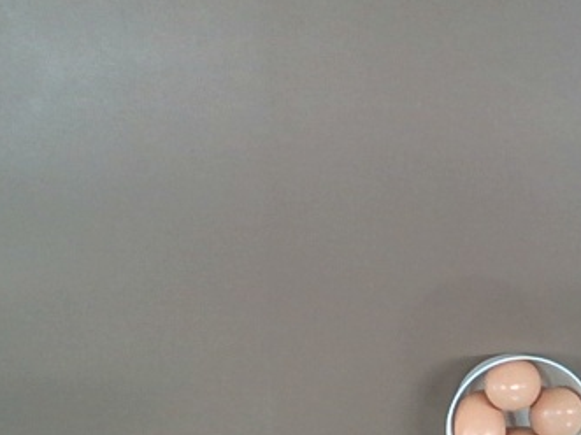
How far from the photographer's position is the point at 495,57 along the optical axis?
52.9 centimetres

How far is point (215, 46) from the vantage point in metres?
0.558

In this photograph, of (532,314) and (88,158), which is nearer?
(532,314)

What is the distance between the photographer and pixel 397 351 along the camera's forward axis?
56.3 centimetres

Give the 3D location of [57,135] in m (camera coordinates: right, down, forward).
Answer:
(-0.188, -0.067, 0.582)

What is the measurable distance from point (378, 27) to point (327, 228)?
16.8 centimetres

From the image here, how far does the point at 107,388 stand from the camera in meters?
0.598

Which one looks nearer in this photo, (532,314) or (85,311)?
(532,314)

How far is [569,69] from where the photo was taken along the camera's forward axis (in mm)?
522

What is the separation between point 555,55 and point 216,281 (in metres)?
0.333

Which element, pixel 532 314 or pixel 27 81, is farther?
pixel 27 81

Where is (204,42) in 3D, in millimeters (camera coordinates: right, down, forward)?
(-67, -140, 559)

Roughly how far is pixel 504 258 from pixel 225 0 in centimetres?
30.7

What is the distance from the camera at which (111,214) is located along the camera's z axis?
0.583m

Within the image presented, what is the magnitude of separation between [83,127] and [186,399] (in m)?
0.242

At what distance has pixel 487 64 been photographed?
1.741 feet

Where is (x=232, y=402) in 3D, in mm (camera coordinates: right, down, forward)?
(-48, 157, 586)

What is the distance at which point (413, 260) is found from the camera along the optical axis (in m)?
0.554

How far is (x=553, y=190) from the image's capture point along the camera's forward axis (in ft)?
1.749

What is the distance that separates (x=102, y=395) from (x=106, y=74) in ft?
0.881

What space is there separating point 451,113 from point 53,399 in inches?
16.26
